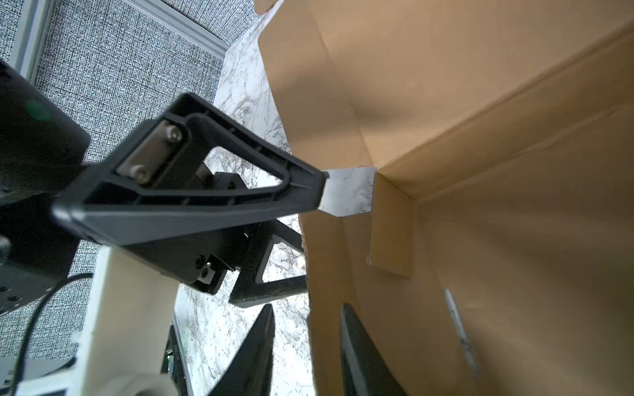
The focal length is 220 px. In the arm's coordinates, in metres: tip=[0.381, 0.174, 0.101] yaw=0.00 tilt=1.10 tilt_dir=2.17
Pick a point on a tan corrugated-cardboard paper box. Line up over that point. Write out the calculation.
Tan corrugated-cardboard paper box: at (478, 98)
Spot straight below the gripper: (409, 306)
Offset right in the image: about 0.072 m
Offset up in the image: about 0.080 m
Image right, in the arm's axes = (cos(yaw), sin(yaw)) = (cos(0.00), sin(0.00)) = (1.000, 0.000)
Image up, in the arm's axes = (-sin(yaw), cos(yaw)) = (0.000, 1.000)
Move = offset right * image right + offset up * image up = 0.072 * (1.000, 0.000) + 0.080 * (0.000, 1.000) = (0.072, 0.080) m
New position = tip + move = (0.381, 0.174) + (0.072, 0.080) = (0.453, 0.254) m
Length of the move = sqrt(0.072^2 + 0.080^2) = 0.108 m
Lined up before moving (within 0.02 m)? 0.108 >= 0.02, so no
